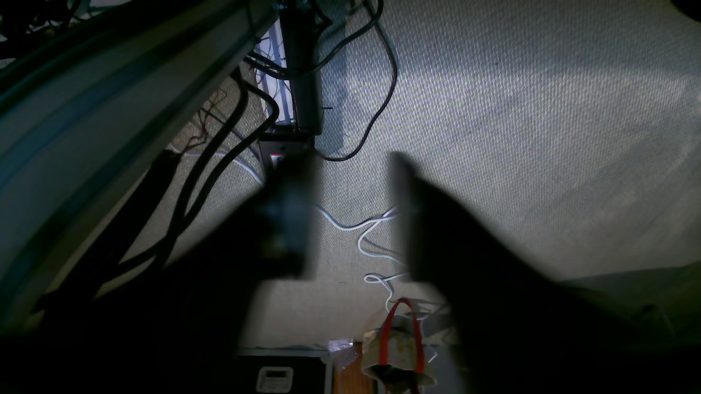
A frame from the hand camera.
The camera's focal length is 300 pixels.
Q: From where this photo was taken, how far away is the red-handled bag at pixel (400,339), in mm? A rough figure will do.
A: roughly 1189 millimetres
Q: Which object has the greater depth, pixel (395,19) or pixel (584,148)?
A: pixel (584,148)
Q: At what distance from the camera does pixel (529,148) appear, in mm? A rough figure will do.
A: roughly 665 millimetres
